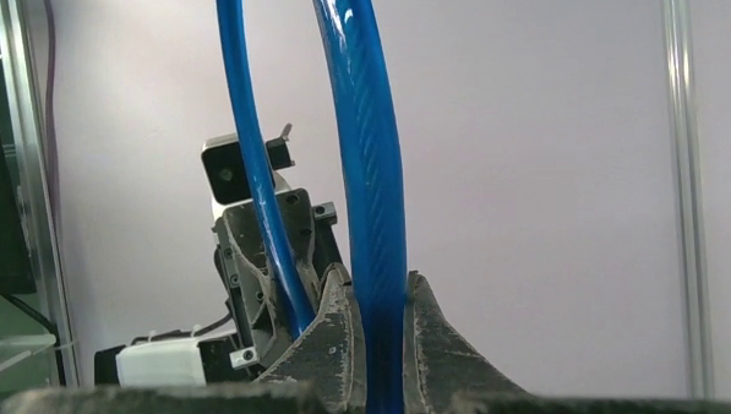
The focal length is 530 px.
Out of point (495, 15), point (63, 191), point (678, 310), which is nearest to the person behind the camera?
point (63, 191)

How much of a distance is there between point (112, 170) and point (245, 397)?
82.2 cm

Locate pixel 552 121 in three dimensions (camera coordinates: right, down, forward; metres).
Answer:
(0.312, -0.141, 0.864)

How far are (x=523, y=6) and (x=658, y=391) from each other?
70.9 cm

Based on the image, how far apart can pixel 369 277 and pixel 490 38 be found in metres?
0.816

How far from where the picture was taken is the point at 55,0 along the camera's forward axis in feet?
2.486

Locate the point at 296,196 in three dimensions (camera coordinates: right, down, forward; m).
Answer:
(-0.042, -0.006, 0.331)

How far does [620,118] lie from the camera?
878 millimetres

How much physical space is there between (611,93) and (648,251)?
28.1 cm

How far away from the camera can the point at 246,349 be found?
0.307m

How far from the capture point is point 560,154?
86.8cm

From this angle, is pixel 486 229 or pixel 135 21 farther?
pixel 486 229

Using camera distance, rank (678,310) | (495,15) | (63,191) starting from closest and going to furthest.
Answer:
(63,191) → (495,15) → (678,310)

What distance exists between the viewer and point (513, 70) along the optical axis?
33.61 inches

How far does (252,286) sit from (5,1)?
65.6 centimetres

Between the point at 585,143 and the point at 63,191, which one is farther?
the point at 585,143

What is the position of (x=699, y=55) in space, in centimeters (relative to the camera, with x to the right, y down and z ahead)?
(55.6, -25.1, 85.0)

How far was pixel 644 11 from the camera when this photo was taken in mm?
876

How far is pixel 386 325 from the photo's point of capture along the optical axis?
107mm

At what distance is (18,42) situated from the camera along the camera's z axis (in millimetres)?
727

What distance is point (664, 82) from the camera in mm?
884

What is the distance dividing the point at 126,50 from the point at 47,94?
0.407ft

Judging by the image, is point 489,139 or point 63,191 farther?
point 489,139
